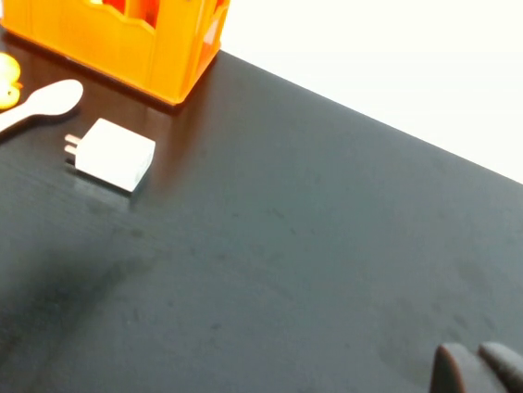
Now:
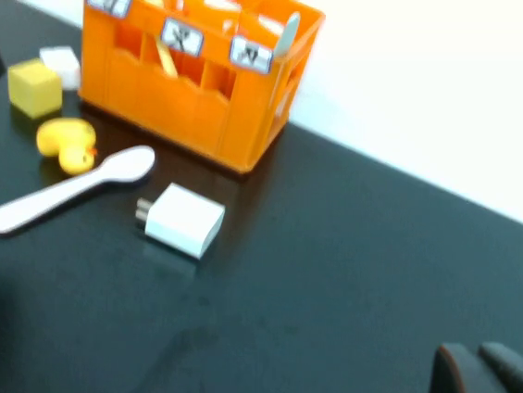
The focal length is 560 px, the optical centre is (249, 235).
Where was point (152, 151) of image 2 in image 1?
[79, 85]
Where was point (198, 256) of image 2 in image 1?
[131, 189]
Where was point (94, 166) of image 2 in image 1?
[20, 100]
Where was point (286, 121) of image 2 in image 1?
[218, 49]
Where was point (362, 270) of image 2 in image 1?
[291, 197]
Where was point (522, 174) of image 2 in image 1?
[445, 100]
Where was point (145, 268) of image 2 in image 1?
[77, 202]
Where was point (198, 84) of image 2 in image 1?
[122, 12]
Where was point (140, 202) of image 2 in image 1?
[68, 138]
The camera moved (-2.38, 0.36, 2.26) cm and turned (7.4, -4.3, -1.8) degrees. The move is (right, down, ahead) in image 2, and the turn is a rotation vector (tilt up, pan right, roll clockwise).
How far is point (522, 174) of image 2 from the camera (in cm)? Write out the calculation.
Match in image 1: (445, 100)
Lens distortion: small
Without the rotation = (445, 100) rotated by (-7.4, 4.3, 1.8) degrees = (492, 179)
Parallax in x = 492 − 522 = -30 px
Pixels from centre = 492 − 249 = 243 px
Depth = (focal length × move right − pixels from centre × move ahead) ÷ parallax = (560 × (-2.38) − 243 × 2.26) ÷ (-30) = (-1332.8 − 549.18) ÷ (-30) = -1881.98 ÷ (-30) = 62.7 cm
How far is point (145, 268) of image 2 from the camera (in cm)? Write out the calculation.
Match in image 1: (77, 202)
Lens distortion: small
Without the rotation = (77, 202) rotated by (-7.4, 4.3, 1.8) degrees = (122, 270)
Parallax in x = 122 − 145 = -23 px
Pixels from centre = 122 − 249 = -127 px
Depth = (focal length × move right − pixels from centre × move ahead) ÷ parallax = (560 × (-2.38) − (-127) × 2.26) ÷ (-23) = (-1332.8 − (-287.02)) ÷ (-23) = -1045.78 ÷ (-23) = 45.5 cm
